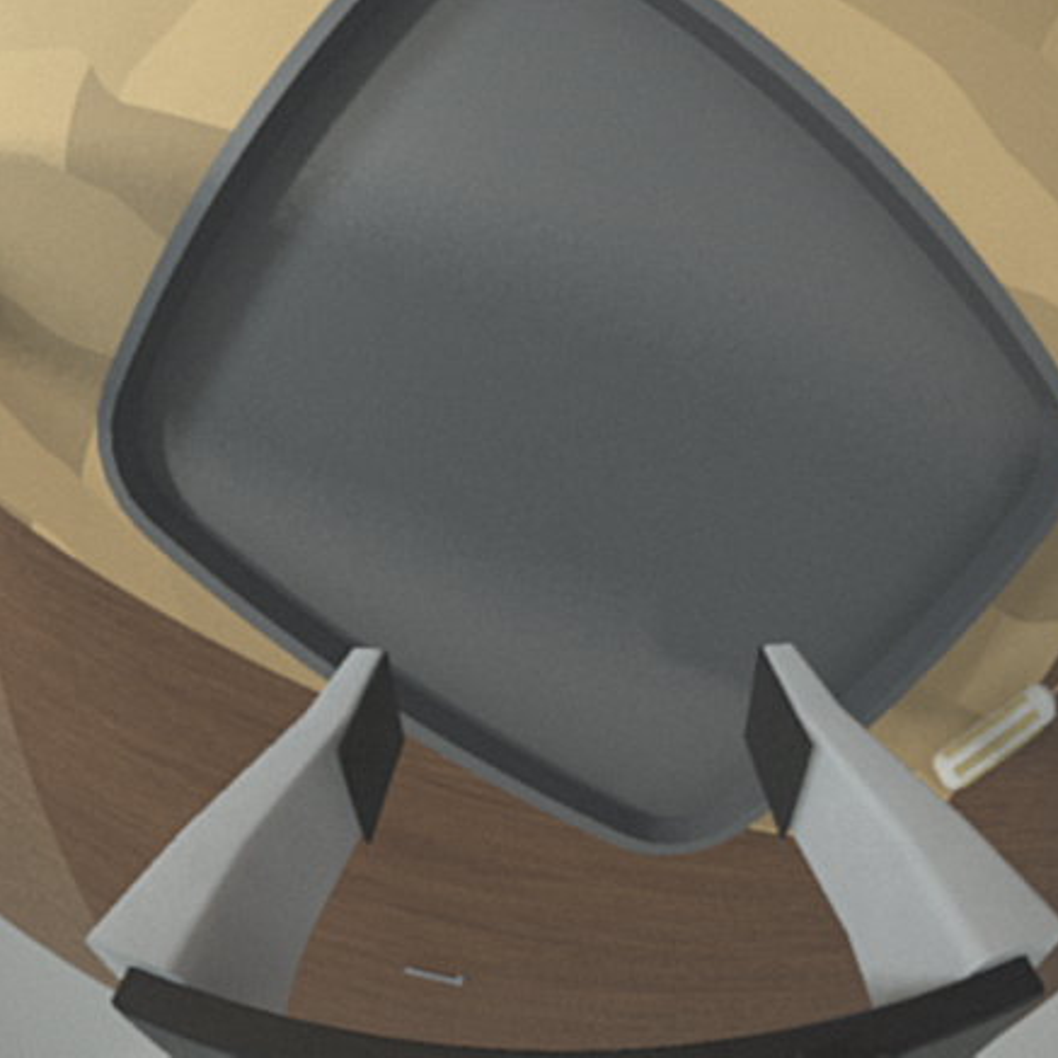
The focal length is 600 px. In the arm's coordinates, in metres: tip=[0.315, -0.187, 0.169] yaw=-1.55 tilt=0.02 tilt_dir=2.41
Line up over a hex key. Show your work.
Hex key: at (437, 976)
Where the gripper would land: (575, 547)
Offset right in the picture: about -0.082 m
Offset up in the picture: about -0.278 m
Picture right, in the arm's axes = (cos(yaw), sin(yaw)) = (cos(-1.55), sin(-1.55)) = (0.021, -1.000)
Picture up, in the arm's axes = (-sin(yaw), cos(yaw)) = (1.000, 0.021)
Move = offset right * picture right + offset up * picture up = -0.082 * (0.021, -1.000) + (-0.278) * (1.000, 0.021) = (-0.280, 0.076) m
Goal = tip + move = (0.315, -0.187) + (-0.280, 0.076) = (0.035, -0.111) m
Distance to move = sqrt((-0.280)^2 + 0.076^2) = 0.290 m
Lined up already (within 0.02 m)? 0.290 >= 0.02, so no
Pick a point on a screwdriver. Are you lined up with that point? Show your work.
Screwdriver: at (1005, 727)
Where the gripper would land: (575, 547)
Offset right in the picture: about 0.170 m
Offset up in the picture: about -0.082 m
Picture right, in the arm's axes = (cos(yaw), sin(yaw)) = (cos(-1.55), sin(-1.55)) = (0.021, -1.000)
Picture up, in the arm's axes = (-sin(yaw), cos(yaw)) = (1.000, 0.021)
Move = offset right * picture right + offset up * picture up = 0.170 * (0.021, -1.000) + (-0.082) * (1.000, 0.021) = (-0.078, -0.172) m
Goal = tip + move = (0.315, -0.187) + (-0.078, -0.172) = (0.237, -0.359) m
Distance to move = sqrt((-0.078)^2 + (-0.172)^2) = 0.189 m
Lined up (within 0.02 m)? 0.189 >= 0.02, so no
